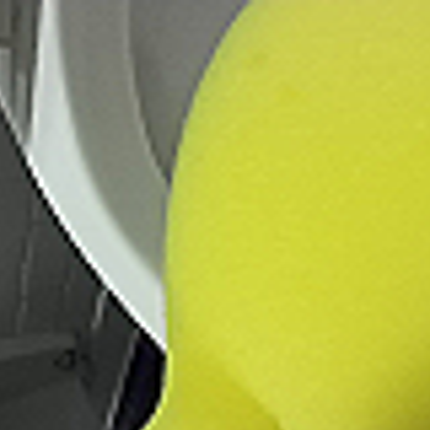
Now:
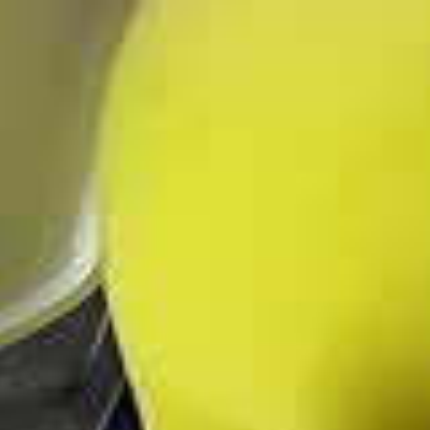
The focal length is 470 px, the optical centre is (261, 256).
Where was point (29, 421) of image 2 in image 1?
[41, 381]
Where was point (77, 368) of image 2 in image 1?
[83, 337]
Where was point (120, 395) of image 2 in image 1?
[128, 367]
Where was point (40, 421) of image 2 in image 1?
[51, 382]
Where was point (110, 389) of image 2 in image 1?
[117, 361]
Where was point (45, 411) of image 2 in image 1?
[54, 372]
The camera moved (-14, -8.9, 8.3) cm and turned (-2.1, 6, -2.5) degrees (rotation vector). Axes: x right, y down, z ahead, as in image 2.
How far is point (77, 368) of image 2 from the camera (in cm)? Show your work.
Match in image 1: (83, 337)
Lens distortion: small
Corrected for the turn = (83, 337) rotated by (2.1, -6, 2.5) degrees = (22, 314)
Disparity in x = 22 - 77 = -55 px
Pixels from centre = 22 - 261 = -239 px
Depth = (focal length * move right - pixels from centre * move ahead) / disparity = (470 * (-14) - (-239) * 8.3) / (-55) = (-6580 - (-1983.7)) / (-55) = -4596.3 / (-55) = 83.6 cm
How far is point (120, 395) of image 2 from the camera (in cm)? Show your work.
Match in image 1: (128, 367)
Lens distortion: small
Corrected for the turn = (128, 367) rotated by (2.1, -6, 2.5) degrees = (70, 346)
Disparity in x = 70 - 120 = -50 px
Pixels from centre = 70 - 261 = -191 px
Depth = (focal length * move right - pixels from centre * move ahead) / disparity = (470 * (-14) - (-191) * 8.3) / (-50) = (-6580 - (-1585.3)) / (-50) = -4994.7 / (-50) = 99.9 cm
